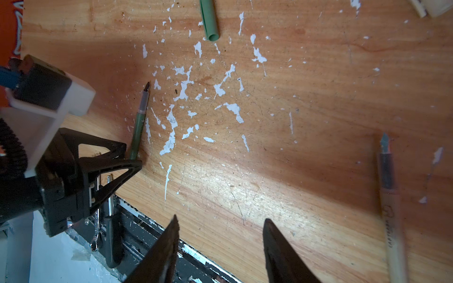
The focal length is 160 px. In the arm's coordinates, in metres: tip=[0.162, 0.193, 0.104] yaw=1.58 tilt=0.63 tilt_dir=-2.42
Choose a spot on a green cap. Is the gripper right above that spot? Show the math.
Green cap: at (209, 19)
Spot straight below the gripper: (255, 184)
Error right in the image ≈ -0.048 m
Error up in the image ≈ 0.177 m
Image right, in the arm's axes = (cos(yaw), sin(yaw)) = (cos(1.58), sin(1.58)) = (-0.009, 1.000)
Image up, in the arm's axes = (-sin(yaw), cos(yaw)) = (-1.000, -0.009)
Move = error right × image right + error up × image up = -0.048 × (-0.009, 1.000) + 0.177 × (-1.000, -0.009) = (-0.177, -0.050) m
Goal = tip + move = (0.162, 0.193) + (-0.177, -0.050) = (-0.015, 0.143) m
Distance to move = √((-0.177)² + (-0.050)²) = 0.184 m
Lined up (within 0.02 m)? 0.184 ≥ 0.02, so no
